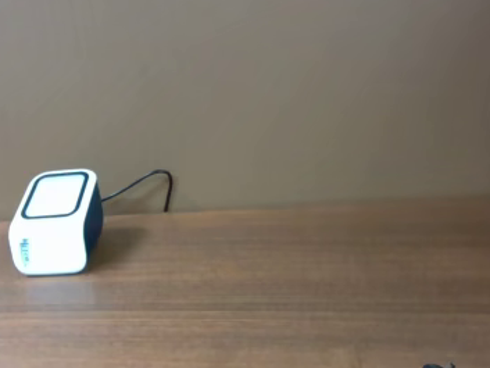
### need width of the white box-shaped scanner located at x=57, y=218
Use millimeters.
Approximately 104 mm.

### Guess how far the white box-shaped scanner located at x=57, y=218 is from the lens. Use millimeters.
Approximately 504 mm.

